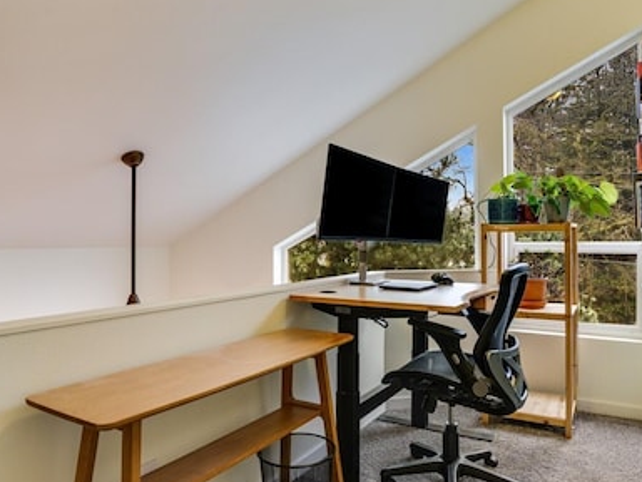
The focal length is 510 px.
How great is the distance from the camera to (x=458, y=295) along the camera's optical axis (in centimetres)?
230

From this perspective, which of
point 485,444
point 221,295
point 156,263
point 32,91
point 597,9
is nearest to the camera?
point 221,295

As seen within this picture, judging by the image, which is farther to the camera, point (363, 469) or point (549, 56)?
point (549, 56)

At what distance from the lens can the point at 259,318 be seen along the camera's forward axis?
2136 millimetres

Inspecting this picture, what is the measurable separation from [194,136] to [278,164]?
3.35 feet

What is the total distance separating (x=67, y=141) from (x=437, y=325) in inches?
84.7

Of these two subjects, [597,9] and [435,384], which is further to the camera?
[597,9]

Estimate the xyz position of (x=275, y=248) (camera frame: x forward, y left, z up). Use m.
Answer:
(4.37, 0.39, -0.06)

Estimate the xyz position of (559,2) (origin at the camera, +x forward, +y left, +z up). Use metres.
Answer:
(3.36, -1.59, 1.59)

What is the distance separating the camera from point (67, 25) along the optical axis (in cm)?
207

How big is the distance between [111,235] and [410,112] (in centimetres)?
248

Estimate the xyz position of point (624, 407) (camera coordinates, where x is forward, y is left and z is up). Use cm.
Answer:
(307, -183, -100)

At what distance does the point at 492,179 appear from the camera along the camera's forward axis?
3.50m

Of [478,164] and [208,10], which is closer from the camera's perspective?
[208,10]

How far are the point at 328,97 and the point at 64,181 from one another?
177cm

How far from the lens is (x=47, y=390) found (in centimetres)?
135

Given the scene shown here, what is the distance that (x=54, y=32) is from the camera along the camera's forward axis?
207 centimetres

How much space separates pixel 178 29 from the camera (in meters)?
2.36

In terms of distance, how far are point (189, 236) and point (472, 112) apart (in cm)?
268

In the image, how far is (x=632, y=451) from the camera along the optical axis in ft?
8.53

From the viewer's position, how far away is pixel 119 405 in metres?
1.24

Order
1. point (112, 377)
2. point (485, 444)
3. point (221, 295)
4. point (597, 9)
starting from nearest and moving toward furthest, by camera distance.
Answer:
point (112, 377)
point (221, 295)
point (485, 444)
point (597, 9)

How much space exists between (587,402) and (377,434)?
1.39 metres
